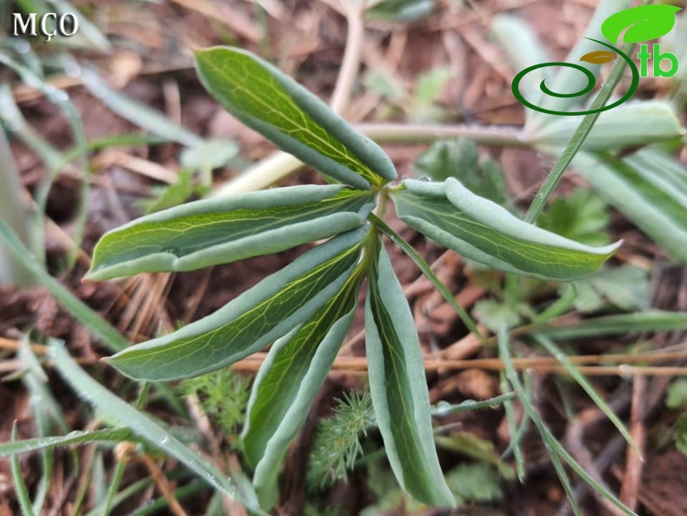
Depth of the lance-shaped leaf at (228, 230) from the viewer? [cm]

The camera is 15.2 cm from the lance-shaped leaf at (228, 230).

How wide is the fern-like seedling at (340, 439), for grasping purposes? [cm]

It measures about 1.0 cm.

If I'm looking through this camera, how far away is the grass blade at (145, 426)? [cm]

The depth is 17.4 cm.

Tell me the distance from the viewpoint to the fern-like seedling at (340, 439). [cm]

17.8 cm or so.

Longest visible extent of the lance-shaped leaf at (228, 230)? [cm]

About 4.6 cm, I think.

